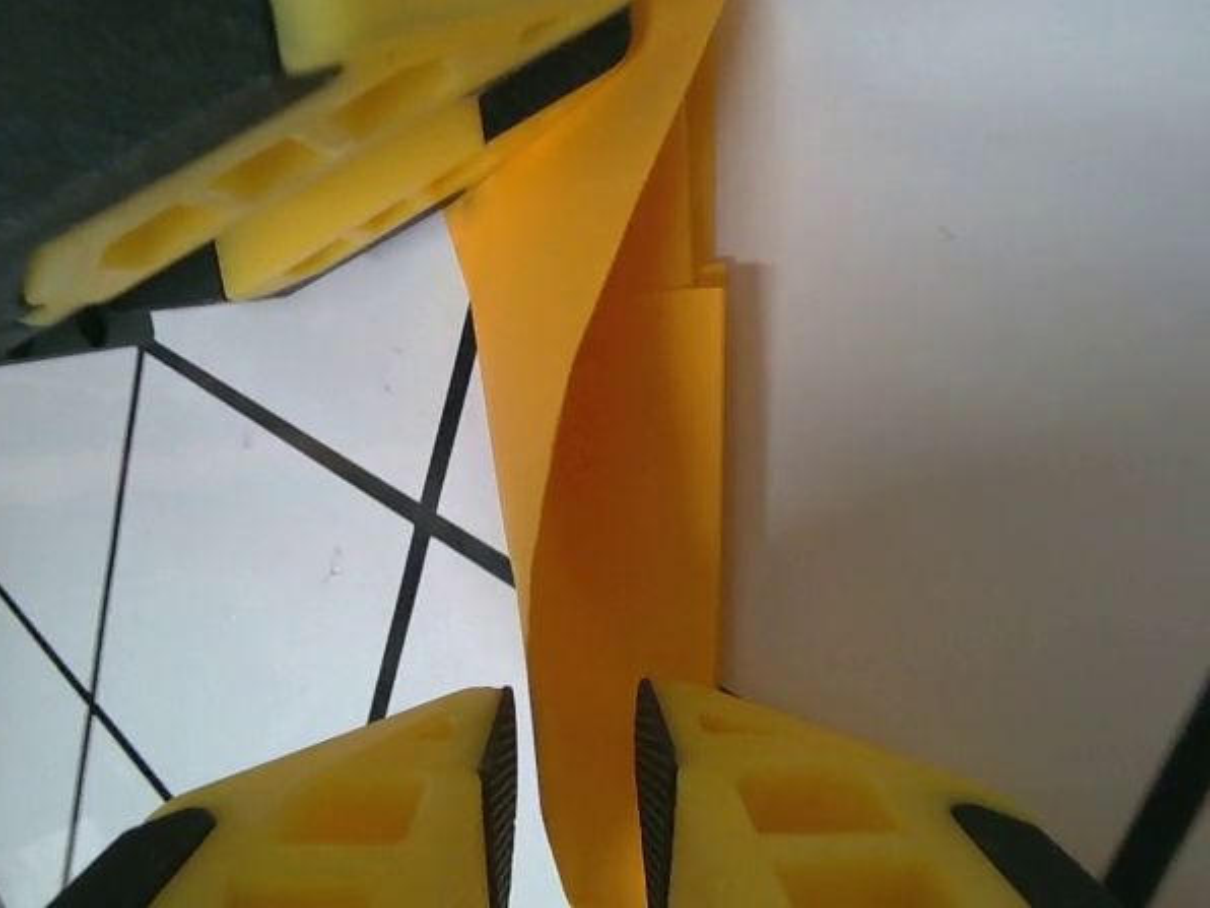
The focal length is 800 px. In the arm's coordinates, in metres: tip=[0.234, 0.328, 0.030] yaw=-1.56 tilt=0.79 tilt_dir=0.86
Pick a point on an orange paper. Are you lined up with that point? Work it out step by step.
Orange paper: pixel (612, 502)
Spot straight below the gripper: (638, 696)
Gap right in the image ≈ -0.003 m
Gap up in the image ≈ 0.025 m
Image right, in the arm's axes = (cos(yaw), sin(yaw)) = (cos(-1.56), sin(-1.56)) = (0.011, -1.000)
Image up, in the arm's axes = (-sin(yaw), cos(yaw)) = (1.000, 0.011)
Move = gap right · image right + gap up · image up = -0.003 · (0.011, -1.000) + 0.025 · (1.000, 0.011) = (0.025, 0.003) m
Target = tip + move = (0.234, 0.328) + (0.025, 0.003) = (0.259, 0.331) m
Distance to move = √(0.025² + 0.003²) = 0.025 m
Lined up (within 0.02 m)? 0.025 ≥ 0.02, so no
